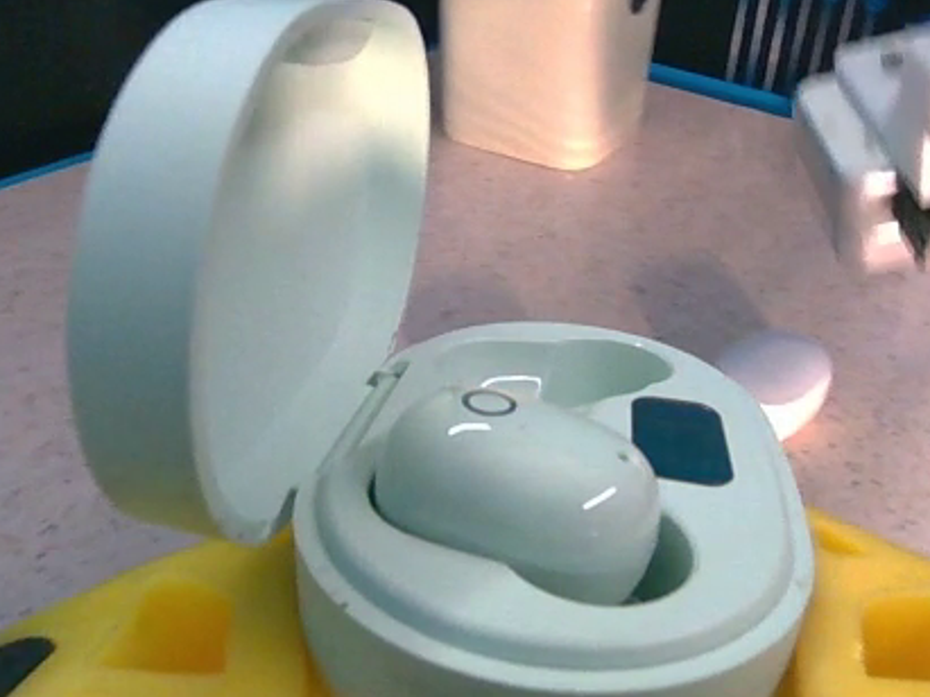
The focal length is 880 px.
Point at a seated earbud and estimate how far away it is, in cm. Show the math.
Pixel: (530, 485)
Edges: (389, 430), (654, 540)
Span in pixels = √((654 - 389)² + (540 - 430)²) = 287 px
True span ≈ 2.0 cm
Depth = focal length × true span / span in pixels = 880 × 2.0 / 287 = 6.1 cm
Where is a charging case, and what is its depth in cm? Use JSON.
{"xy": [259, 168], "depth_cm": 7.7}
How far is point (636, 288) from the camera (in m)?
0.463
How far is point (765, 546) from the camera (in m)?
0.061
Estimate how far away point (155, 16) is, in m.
0.607
